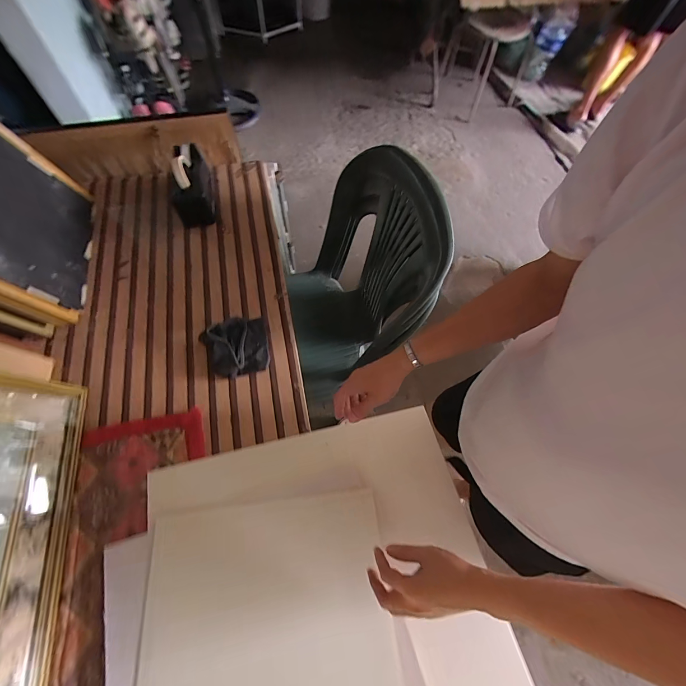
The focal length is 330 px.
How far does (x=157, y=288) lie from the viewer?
75.1 centimetres

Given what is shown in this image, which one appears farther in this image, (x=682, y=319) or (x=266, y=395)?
(x=266, y=395)

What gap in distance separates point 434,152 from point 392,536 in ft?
7.62

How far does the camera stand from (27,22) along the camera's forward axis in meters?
1.33

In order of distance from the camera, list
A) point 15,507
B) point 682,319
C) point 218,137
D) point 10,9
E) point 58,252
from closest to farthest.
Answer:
point 682,319 < point 15,507 < point 58,252 < point 218,137 < point 10,9

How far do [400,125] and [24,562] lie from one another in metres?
2.69

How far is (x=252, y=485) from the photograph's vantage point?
577 millimetres

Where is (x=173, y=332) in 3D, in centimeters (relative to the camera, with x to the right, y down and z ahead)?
(-37.5, -2.4, 73.5)

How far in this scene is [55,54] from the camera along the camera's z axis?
1.45 m

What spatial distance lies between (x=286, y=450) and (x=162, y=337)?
14.98 inches

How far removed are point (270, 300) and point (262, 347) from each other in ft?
0.41

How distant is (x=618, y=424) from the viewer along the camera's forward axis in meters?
0.25

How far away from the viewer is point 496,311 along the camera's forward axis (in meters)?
0.47

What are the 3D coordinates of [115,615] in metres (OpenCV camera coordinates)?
(-0.343, 0.411, 0.501)

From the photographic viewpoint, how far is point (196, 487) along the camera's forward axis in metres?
0.57

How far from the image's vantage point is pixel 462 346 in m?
0.49

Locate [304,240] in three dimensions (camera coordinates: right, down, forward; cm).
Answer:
(-20.5, -54.9, 177.1)

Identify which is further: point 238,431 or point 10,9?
point 10,9

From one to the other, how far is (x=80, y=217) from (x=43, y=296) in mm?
258

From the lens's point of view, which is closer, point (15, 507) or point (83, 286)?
point (15, 507)

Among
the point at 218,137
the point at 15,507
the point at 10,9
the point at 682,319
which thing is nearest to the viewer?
the point at 682,319

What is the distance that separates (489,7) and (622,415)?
271.1cm

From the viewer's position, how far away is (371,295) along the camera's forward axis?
99.4 cm
